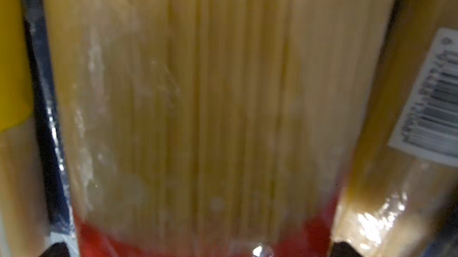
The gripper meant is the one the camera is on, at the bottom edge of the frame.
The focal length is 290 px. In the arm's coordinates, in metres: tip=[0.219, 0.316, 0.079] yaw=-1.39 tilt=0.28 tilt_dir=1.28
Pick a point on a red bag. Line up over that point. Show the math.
Red bag: pixel (203, 45)
Going straight down, the gripper lands at: (194, 256)
Error right in the picture ≈ 0.005 m
Error up in the picture ≈ 0.068 m
Picture right, in the arm's axes = (cos(yaw), sin(yaw)) = (cos(-1.39), sin(-1.39)) = (0.180, -0.984)
Picture up, in the arm's axes = (-sin(yaw), cos(yaw)) = (0.984, 0.180)
Move = error right × picture right + error up × picture up = 0.005 × (0.180, -0.984) + 0.068 × (0.984, 0.180) = (0.068, 0.007) m
Goal = tip + move = (0.219, 0.316) + (0.068, 0.007) = (0.287, 0.323) m
Length of the move = √(0.068² + 0.007²) = 0.068 m
Already lined up (within 0.02 m)? 0.068 ≥ 0.02, so no
